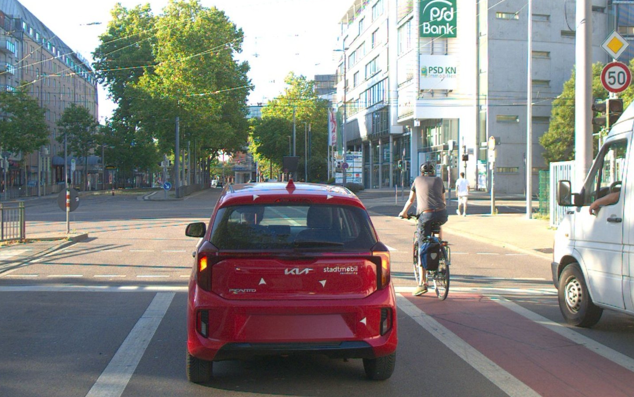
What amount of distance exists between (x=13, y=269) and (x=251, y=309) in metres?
8.35

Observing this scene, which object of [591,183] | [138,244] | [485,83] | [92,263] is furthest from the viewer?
[485,83]

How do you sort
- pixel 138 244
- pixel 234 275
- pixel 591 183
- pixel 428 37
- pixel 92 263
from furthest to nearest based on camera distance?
pixel 428 37
pixel 138 244
pixel 92 263
pixel 591 183
pixel 234 275

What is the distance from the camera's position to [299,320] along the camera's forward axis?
5065 millimetres

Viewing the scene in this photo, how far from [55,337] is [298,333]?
308 cm

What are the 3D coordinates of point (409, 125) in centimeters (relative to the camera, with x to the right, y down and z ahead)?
(989, -746, 7603)

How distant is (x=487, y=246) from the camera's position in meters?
17.5

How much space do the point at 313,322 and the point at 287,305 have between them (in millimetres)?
228

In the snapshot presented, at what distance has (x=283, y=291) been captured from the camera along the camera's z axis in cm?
511

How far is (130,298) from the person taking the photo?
909 cm

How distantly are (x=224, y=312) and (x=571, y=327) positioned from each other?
175 inches

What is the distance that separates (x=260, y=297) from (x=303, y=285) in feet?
1.05

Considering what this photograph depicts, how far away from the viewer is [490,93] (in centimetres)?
6231

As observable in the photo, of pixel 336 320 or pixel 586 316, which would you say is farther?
pixel 586 316

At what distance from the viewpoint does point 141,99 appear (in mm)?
63876

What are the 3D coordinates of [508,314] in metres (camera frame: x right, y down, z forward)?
(2.25, 1.31, 8.46)

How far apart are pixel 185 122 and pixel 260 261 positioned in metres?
59.1

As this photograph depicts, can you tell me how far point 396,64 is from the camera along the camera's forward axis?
75.4m

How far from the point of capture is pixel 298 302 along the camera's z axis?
5.12 m

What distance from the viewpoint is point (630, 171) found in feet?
22.8

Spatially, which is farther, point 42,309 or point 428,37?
point 428,37

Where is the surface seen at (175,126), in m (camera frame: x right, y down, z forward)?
(-12.90, -6.23, 64.19)

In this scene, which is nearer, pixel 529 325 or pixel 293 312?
pixel 293 312
